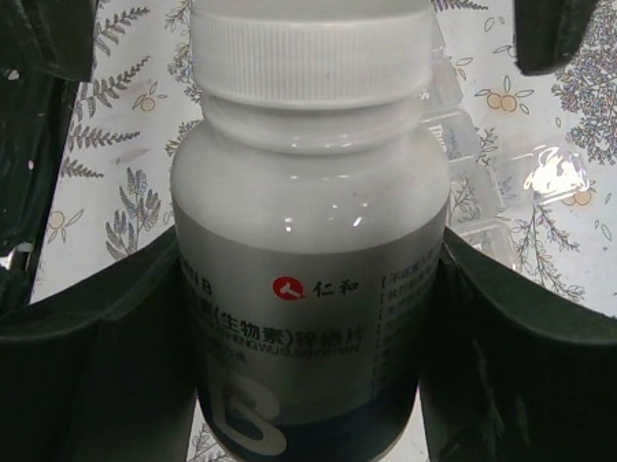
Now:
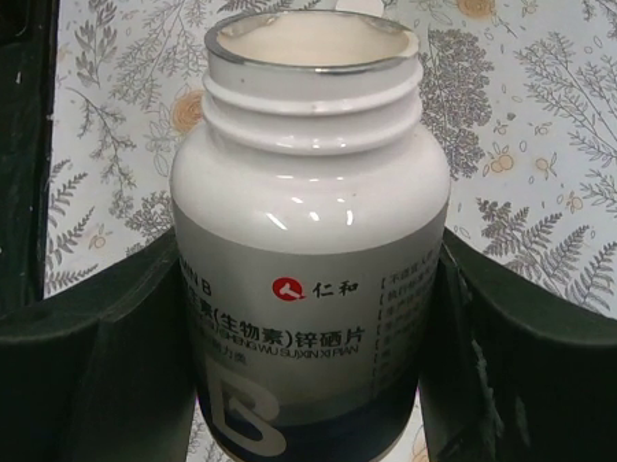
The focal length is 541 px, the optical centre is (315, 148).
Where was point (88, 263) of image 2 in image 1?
[128, 127]
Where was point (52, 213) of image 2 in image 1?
[94, 48]
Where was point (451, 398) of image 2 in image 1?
on the gripper
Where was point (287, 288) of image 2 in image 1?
moved
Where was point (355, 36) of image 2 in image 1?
moved
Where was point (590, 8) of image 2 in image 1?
out of view
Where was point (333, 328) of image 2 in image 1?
moved
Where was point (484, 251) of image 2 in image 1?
out of view
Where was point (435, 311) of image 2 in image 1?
on the gripper
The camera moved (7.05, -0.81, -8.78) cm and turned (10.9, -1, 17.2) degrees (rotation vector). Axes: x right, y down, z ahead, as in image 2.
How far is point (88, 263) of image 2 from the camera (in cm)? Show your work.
In image 1: (128, 127)
Lens distortion: small
With the camera's turn undone = (128, 127) rotated by (-10.9, 1, -17.2) degrees = (152, 285)
Disparity in x = 152 - 88 = 64 px
Pixels from centre = 152 - 315 = -163 px
Depth = (focal length * move right - pixels from centre * move ahead) / disparity = (541 * 7.05 - (-163) * (-8.78)) / 64 = (3814.05 - 1431.14) / 64 = 2382.91 / 64 = 37.2 cm
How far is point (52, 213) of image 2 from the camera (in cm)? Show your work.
In image 1: (94, 48)
Lens distortion: small
With the camera's turn undone = (94, 48) rotated by (-10.9, 1, -17.2) degrees = (102, 218)
Disparity in x = 102 - 52 = 50 px
Pixels from centre = 102 - 315 = -213 px
Depth = (focal length * move right - pixels from centre * move ahead) / disparity = (541 * 7.05 - (-213) * (-8.78)) / 50 = (3814.05 - 1870.14) / 50 = 1943.91 / 50 = 38.9 cm
